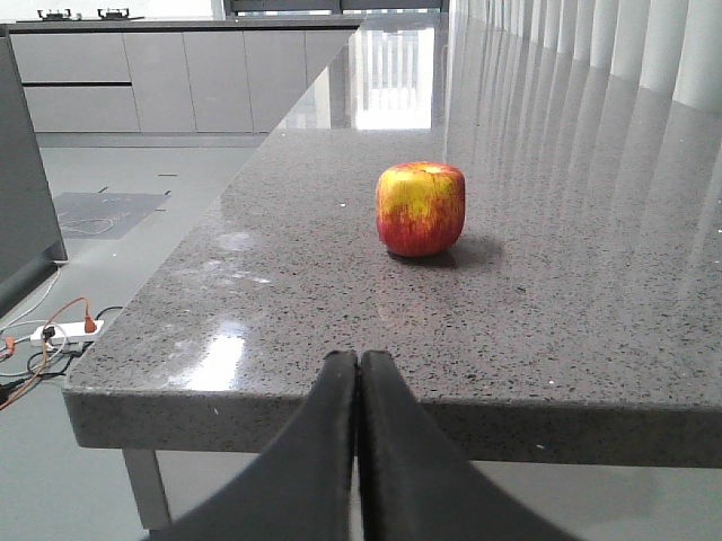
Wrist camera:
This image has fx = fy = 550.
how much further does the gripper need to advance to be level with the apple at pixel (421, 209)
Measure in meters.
approximately 0.27 m
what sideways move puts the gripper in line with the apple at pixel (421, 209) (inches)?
2 in right
